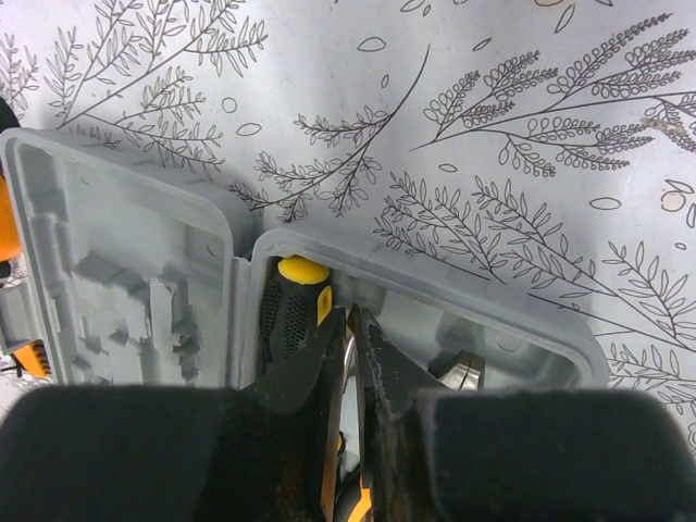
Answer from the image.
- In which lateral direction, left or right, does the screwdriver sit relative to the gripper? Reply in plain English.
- The screwdriver? left.
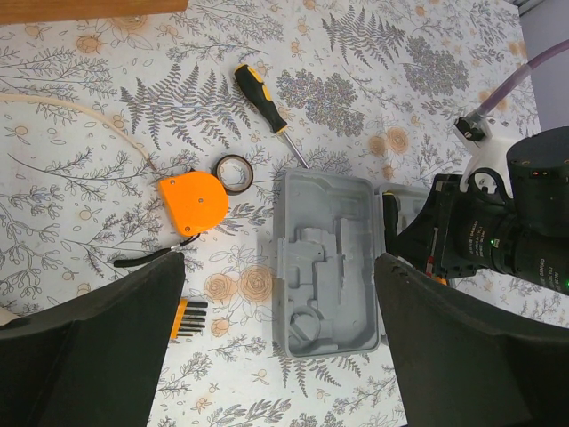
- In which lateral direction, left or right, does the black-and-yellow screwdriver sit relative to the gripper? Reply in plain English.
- The black-and-yellow screwdriver? left.
